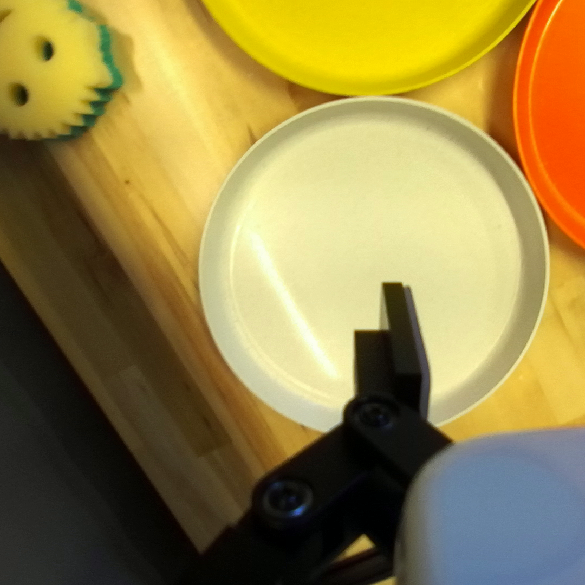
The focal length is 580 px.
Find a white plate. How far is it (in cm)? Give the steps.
Pixel: (357, 239)
Edges: (198, 272), (548, 253)
Span in the image = sqrt((548 - 198)^2 + (272 - 253)^2) = 351 px
Actual span: about 25.2 cm
Distance from the camera = focal length * actual span / span in the image = 580 * 25.2 / 351 = 41.6 cm
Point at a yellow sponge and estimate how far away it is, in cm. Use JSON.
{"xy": [23, 71], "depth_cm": 37.4}
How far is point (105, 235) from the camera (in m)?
0.44
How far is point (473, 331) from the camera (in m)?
0.44
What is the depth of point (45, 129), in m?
0.38
